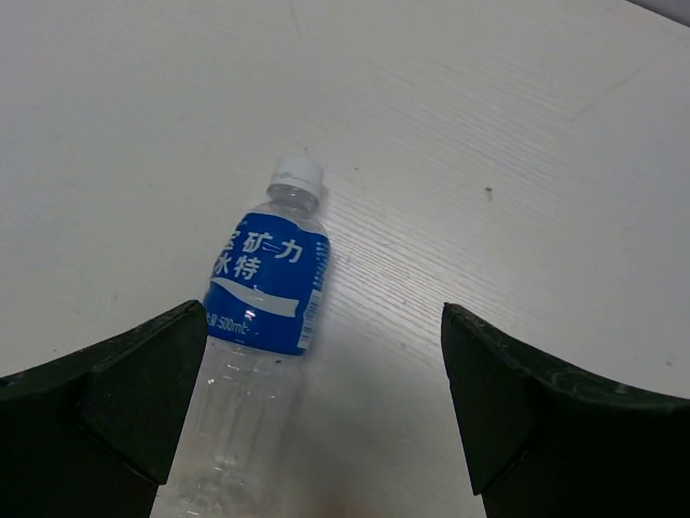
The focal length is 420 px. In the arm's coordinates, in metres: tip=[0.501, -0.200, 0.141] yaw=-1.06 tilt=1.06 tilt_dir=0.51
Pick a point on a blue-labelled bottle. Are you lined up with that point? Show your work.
Blue-labelled bottle: pixel (262, 299)
Spot straight below the gripper: (330, 323)
Offset right in the image ≈ -0.033 m
Offset up in the image ≈ 0.009 m
Image right, in the arm's axes = (cos(yaw), sin(yaw)) = (cos(-1.06), sin(-1.06)) = (0.489, -0.872)
Image up, in the arm's axes = (-sin(yaw), cos(yaw)) = (0.872, 0.489)
Move = offset right × image right + offset up × image up = -0.033 × (0.489, -0.872) + 0.009 × (0.872, 0.489) = (-0.008, 0.033) m
Goal = tip + move = (0.501, -0.200) + (-0.008, 0.033) = (0.493, -0.167) m
Distance to move = √((-0.008)² + 0.033²) = 0.034 m
Lined up (within 0.02 m)? 0.034 ≥ 0.02, so no
